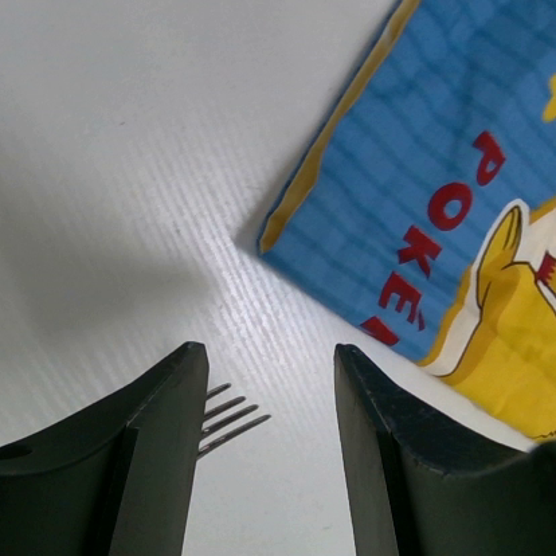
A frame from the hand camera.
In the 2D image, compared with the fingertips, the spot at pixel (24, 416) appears lower.
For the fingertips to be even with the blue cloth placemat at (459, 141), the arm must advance 3.5 in.
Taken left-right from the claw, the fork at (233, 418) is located 0.6 in left.
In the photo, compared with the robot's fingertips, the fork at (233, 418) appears lower.
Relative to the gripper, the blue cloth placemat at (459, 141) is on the right.
